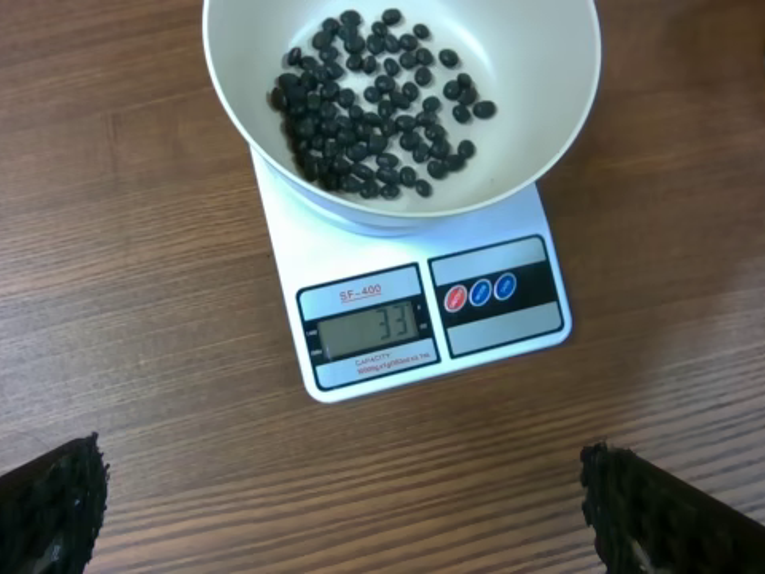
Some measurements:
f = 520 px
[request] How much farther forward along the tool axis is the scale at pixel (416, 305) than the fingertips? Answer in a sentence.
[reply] The axial distance from the jaws to the scale is 17.5 centimeters.
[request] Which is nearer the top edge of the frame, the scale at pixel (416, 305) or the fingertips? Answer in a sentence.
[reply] The scale at pixel (416, 305) is closer to the top edge than the fingertips.
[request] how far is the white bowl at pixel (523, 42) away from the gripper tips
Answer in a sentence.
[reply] The distance separating the white bowl from the fingertips is 24.3 centimeters.
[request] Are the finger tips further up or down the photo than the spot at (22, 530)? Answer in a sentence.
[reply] In the photo, the finger tips appear further up.
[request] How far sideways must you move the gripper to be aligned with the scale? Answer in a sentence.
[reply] Centering the tool tip on the scale calls for a sideways translation of 3.3 centimeters right.
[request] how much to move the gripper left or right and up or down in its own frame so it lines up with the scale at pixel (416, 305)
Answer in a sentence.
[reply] Aligning the claw with the scale at pixel (416, 305) in the gripper frame takes 3.3 centimeters right and 5.9 centimeters down.
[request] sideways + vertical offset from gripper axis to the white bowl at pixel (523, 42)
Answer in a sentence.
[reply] The in-plane displacement from the gripper axis to the white bowl at pixel (523, 42) amounts to 8.4 centimeters right and 6.9 centimeters up.
